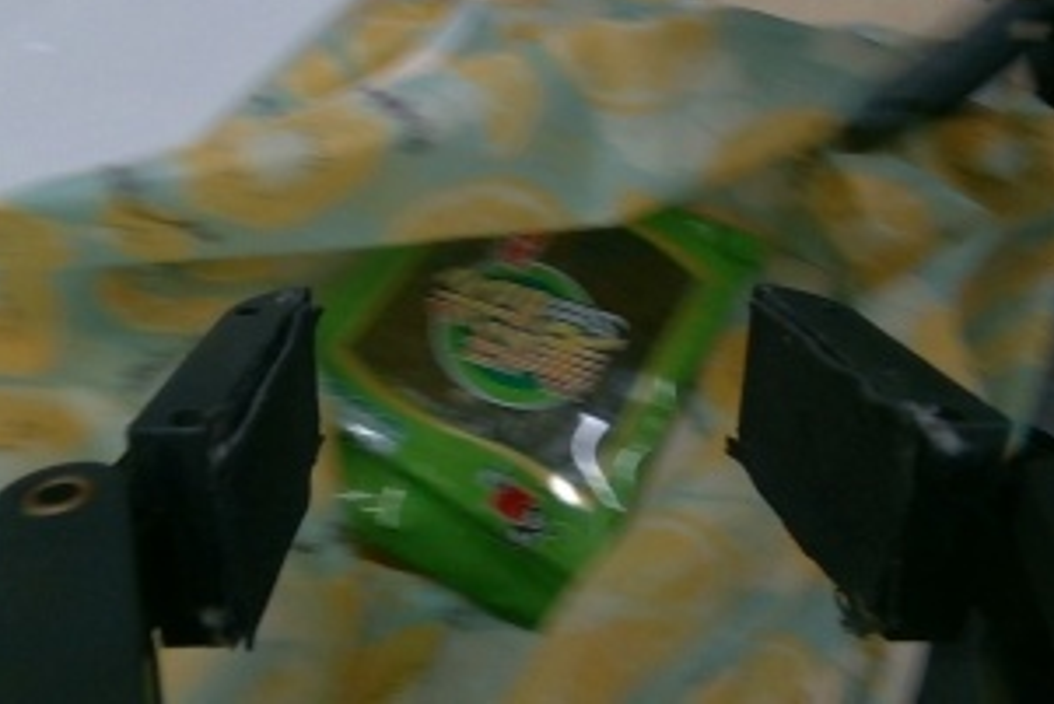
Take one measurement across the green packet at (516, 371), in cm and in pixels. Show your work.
True size ≈ 10.9 cm
Edge pixels: (339, 277), (657, 447)
Apparent size = √((657 − 339)² + (447 − 277)²) = 361 px
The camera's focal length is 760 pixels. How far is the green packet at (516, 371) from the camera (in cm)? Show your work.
Distance from the camera = focal length × true size / apparent size = 760 × 10.9 / 361 = 22.9 cm
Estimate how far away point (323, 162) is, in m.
0.17
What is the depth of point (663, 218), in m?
0.26
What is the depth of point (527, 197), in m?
0.20
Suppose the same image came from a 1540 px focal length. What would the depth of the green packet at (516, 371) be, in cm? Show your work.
Distance from the camera = focal length × true size / apparent size = 1540 × 10.9 / 361 = 46.5 cm
